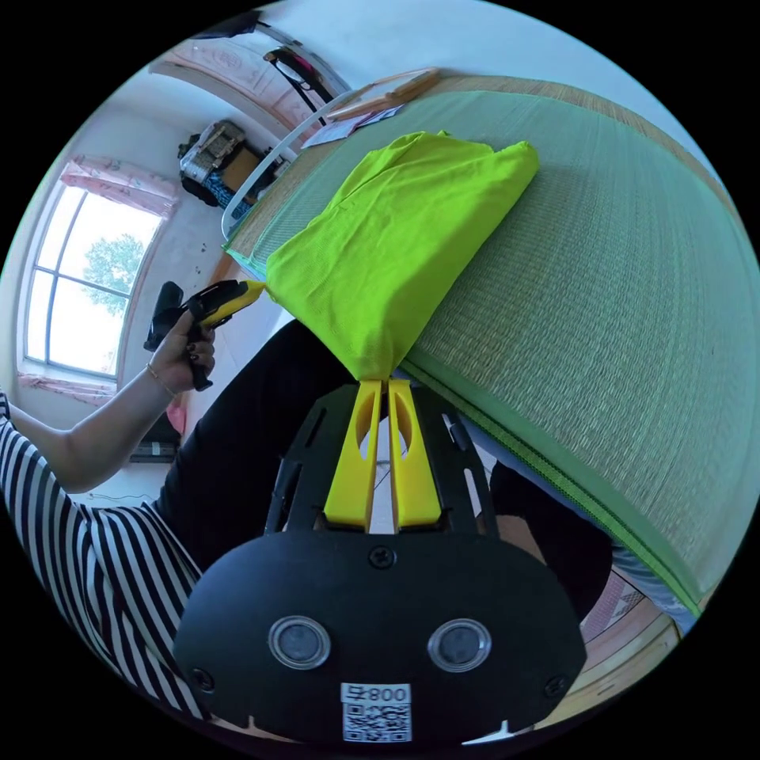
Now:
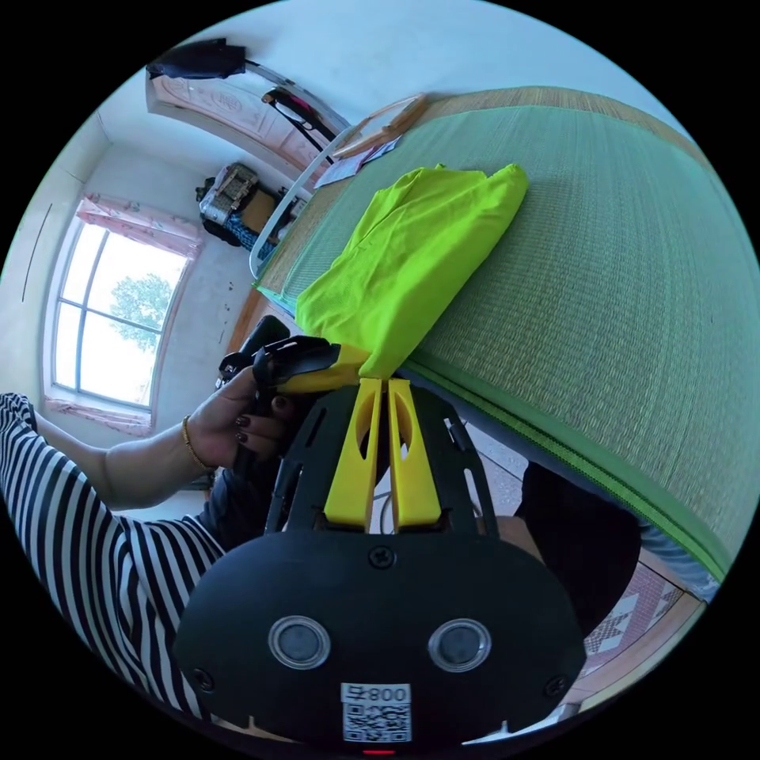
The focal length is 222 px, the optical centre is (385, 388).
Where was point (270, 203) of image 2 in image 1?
[253, 163]
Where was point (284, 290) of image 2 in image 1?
[253, 254]
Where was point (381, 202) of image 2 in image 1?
[372, 162]
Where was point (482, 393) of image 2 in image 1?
[464, 394]
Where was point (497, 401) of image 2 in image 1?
[481, 405]
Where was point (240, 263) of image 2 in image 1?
[215, 224]
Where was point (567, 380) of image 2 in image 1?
[562, 391]
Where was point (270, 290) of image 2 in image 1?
[239, 253]
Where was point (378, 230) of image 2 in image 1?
[363, 190]
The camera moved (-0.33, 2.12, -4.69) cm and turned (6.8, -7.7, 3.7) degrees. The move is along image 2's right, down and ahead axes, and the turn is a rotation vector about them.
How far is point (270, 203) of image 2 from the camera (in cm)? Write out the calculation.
Match in image 1: (253, 163)
Lens distortion: too large to triangulate
Depth by eye ≈ 227.7 cm
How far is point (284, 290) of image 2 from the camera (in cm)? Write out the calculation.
Match in image 1: (253, 254)
Lens distortion: too large to triangulate
Depth by eye ≈ 76.8 cm
